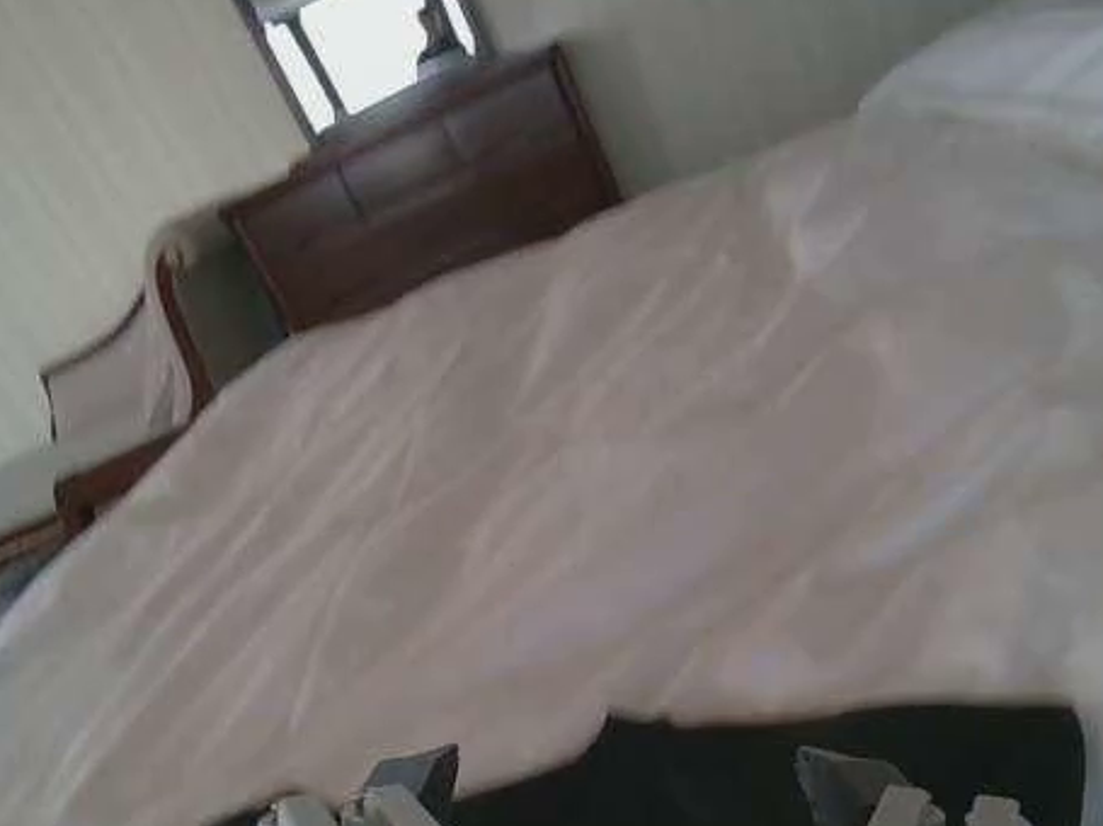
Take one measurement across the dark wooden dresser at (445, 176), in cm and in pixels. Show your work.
Actual size ≈ 109.1 cm
Edges: (249, 256), (586, 120)
Apparent size = sqrt((586 - 249)^2 + (256 - 120)^2) = 363 px
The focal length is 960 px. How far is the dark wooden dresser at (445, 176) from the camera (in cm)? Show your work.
Distance = focal length * actual size / apparent size = 960 * 109.1 / 363 = 288.5 cm
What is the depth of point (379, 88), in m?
3.02
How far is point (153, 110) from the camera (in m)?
3.07
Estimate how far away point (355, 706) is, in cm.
52.0
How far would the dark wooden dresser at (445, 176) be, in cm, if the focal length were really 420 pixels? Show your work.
Distance = focal length * actual size / apparent size = 420 * 109.1 / 363 = 126.2 cm
